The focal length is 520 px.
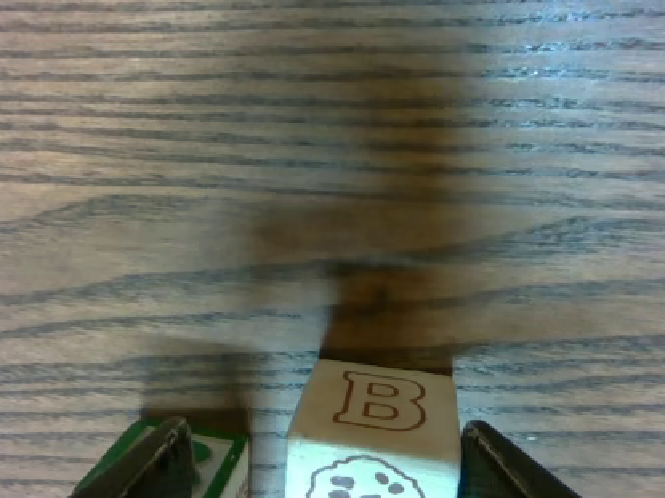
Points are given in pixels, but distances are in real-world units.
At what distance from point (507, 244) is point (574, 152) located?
21mm

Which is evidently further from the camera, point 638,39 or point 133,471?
point 638,39

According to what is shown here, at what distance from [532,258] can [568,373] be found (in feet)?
0.09

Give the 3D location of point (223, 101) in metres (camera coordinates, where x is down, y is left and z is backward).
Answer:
(-0.031, 0.023, -0.108)

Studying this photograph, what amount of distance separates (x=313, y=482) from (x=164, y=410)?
0.181 feet

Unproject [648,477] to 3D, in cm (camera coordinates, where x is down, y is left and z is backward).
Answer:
(5.0, -6.9, -11.3)

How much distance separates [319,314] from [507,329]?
4.0 centimetres

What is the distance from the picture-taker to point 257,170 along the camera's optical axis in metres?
0.11

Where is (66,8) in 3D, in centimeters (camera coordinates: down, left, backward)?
(-5.1, 5.6, -10.8)

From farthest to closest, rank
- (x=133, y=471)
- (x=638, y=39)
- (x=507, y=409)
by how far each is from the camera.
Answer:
1. (x=507, y=409)
2. (x=638, y=39)
3. (x=133, y=471)

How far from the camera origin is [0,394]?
0.450ft

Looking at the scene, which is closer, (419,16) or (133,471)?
(133,471)

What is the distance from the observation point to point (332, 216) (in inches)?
4.34

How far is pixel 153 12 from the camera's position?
0.11 metres

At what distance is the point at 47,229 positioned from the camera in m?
0.12

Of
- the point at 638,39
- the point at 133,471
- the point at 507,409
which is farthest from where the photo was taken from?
the point at 507,409

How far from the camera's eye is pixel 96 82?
4.38 inches

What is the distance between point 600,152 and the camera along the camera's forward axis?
99mm

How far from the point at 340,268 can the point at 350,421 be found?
0.03 meters

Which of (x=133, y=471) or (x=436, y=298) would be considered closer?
(x=133, y=471)

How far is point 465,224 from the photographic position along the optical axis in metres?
0.11

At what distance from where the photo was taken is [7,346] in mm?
133

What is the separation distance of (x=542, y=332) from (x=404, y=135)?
1.97 inches
